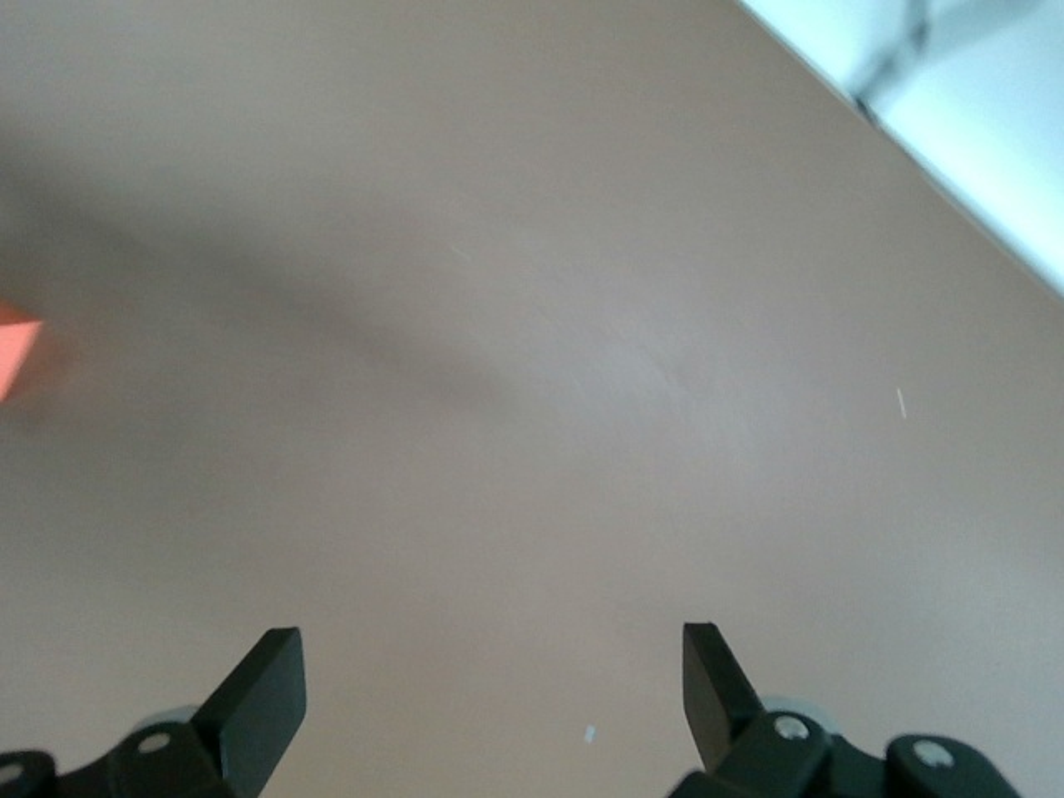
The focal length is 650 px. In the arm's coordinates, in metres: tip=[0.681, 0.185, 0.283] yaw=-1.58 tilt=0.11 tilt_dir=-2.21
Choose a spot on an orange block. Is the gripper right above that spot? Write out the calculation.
Orange block: pixel (20, 328)
Going straight down, the gripper lands at: (480, 415)
Offset right in the image ≈ -0.287 m
Offset up in the image ≈ 0.066 m
Image right, in the arm's axes = (cos(yaw), sin(yaw)) = (cos(-1.58), sin(-1.58)) = (-0.009, -1.000)
Image up, in the arm's axes = (-sin(yaw), cos(yaw)) = (1.000, -0.009)
Move = offset right × image right + offset up × image up = -0.287 × (-0.009, -1.000) + 0.066 × (1.000, -0.009) = (0.069, 0.286) m
New position = tip + move = (0.681, 0.185) + (0.069, 0.286) = (0.750, 0.471) m
Length of the move = √(0.069² + 0.286²) = 0.294 m
Lined up (within 0.02 m)? 0.294 ≥ 0.02, so no
